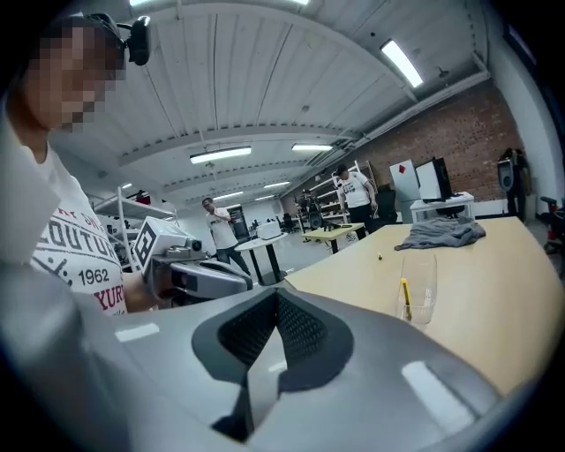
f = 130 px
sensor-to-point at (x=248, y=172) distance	4.34 m
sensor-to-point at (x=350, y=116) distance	2.49 m
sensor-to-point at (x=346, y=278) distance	0.52 m
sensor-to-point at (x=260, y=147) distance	3.27 m
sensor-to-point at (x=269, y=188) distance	5.43 m
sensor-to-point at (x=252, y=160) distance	3.87 m
